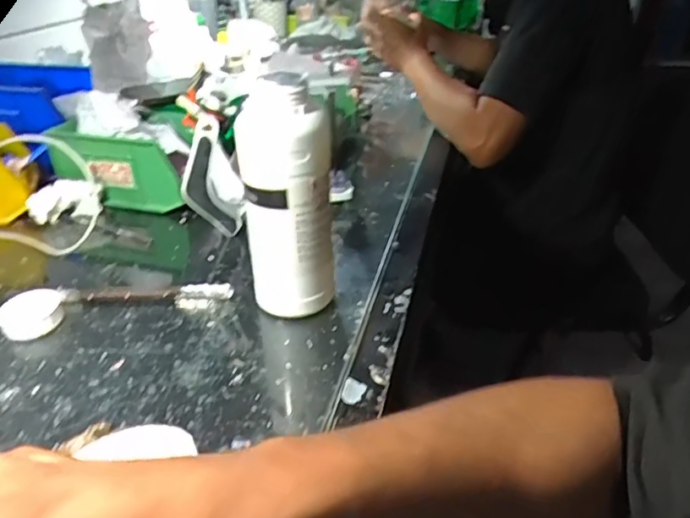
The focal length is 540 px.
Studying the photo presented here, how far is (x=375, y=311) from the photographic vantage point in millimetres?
462

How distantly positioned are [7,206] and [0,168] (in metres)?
0.042

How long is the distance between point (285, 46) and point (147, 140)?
870 millimetres

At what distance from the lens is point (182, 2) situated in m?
1.309

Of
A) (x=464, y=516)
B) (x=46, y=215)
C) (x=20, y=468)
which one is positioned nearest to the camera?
(x=20, y=468)

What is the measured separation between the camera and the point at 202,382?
39.2cm

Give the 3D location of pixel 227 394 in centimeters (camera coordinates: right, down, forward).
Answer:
(-8.3, 9.7, 38.0)

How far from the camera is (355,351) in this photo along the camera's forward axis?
419 millimetres

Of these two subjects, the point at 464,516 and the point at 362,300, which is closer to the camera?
the point at 464,516

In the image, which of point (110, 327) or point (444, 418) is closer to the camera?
point (444, 418)

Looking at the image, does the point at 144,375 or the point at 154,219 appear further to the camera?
the point at 154,219

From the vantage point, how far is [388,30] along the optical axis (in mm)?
949

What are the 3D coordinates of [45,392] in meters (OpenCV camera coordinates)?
(-0.216, 0.096, 0.385)

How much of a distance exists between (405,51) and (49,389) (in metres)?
0.780

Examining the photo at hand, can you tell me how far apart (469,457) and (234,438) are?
6.41 inches

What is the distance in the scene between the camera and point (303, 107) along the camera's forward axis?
37.7 centimetres

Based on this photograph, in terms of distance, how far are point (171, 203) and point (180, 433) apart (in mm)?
361

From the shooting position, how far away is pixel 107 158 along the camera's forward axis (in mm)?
614

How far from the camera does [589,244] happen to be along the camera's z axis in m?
1.005

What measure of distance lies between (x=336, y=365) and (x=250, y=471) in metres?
0.193

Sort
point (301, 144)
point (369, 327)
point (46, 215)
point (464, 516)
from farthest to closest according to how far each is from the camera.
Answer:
1. point (46, 215)
2. point (369, 327)
3. point (301, 144)
4. point (464, 516)

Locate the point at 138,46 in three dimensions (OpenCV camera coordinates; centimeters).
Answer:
(-29.6, -30.3, 76.4)

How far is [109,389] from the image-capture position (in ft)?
1.270
